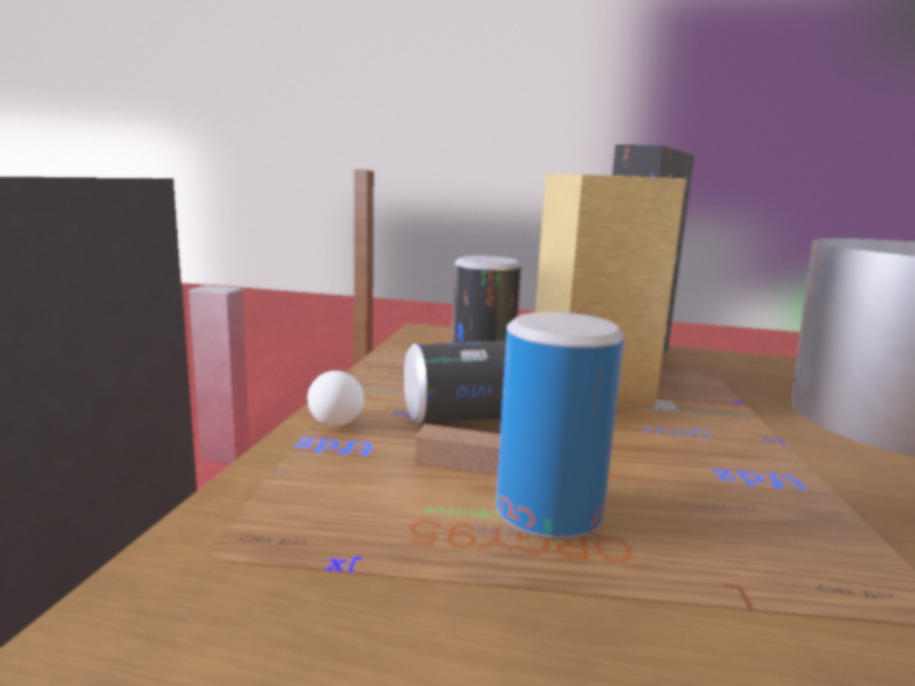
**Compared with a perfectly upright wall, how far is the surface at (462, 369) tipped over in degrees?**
37 deg

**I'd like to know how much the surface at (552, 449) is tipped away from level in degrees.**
90 deg

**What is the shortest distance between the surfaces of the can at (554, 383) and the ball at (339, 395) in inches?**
5.8in

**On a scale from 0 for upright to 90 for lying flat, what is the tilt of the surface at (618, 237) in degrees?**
0 deg

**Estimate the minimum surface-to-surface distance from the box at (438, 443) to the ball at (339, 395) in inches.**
2.6in

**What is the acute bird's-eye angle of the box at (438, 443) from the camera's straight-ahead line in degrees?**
77 deg

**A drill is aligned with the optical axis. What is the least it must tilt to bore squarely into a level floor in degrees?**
75 deg

